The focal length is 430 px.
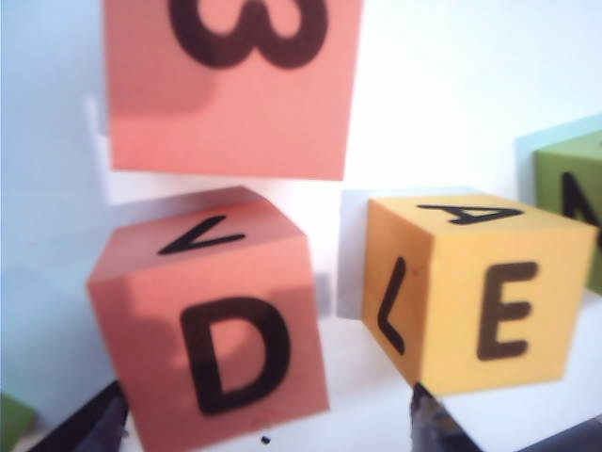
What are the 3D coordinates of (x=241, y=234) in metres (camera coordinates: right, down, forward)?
(-0.018, 0.002, 0.110)

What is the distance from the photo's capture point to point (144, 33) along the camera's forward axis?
0.268ft

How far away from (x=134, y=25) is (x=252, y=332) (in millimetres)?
71

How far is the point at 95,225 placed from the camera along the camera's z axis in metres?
0.140

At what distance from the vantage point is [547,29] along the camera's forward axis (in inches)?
6.02

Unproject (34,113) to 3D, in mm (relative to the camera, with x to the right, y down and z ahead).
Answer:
(-81, -34, 127)

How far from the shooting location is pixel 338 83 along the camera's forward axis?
0.305 ft

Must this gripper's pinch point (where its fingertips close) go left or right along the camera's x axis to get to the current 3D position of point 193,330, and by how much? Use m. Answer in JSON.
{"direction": "left", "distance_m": 0.018}

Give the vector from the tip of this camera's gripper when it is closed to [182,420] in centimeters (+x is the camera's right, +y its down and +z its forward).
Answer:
(-2.2, 1.1, 1.3)

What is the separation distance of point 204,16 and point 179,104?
18 mm

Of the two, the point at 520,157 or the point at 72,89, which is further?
the point at 520,157

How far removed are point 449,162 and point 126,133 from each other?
0.379 feet

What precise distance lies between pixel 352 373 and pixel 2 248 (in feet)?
0.438

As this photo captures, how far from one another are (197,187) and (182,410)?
6.9 cm

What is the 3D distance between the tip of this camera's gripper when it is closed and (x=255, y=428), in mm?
24

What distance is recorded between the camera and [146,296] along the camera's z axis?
0.098 metres

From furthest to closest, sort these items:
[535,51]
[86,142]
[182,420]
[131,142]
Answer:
[535,51]
[86,142]
[182,420]
[131,142]

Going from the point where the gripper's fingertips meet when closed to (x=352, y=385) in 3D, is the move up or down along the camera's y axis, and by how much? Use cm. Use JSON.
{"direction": "down", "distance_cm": 2.8}

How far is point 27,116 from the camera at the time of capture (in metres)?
0.127

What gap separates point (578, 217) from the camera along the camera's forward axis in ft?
0.503

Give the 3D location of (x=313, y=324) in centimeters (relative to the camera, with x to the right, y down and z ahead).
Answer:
(0.1, 2.5, 10.9)

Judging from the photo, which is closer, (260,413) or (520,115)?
(260,413)

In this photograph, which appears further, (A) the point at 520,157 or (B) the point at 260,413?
(A) the point at 520,157

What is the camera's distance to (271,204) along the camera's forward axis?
0.141m

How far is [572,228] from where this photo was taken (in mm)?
119

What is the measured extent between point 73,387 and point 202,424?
73mm

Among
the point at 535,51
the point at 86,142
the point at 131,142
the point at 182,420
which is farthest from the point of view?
the point at 535,51
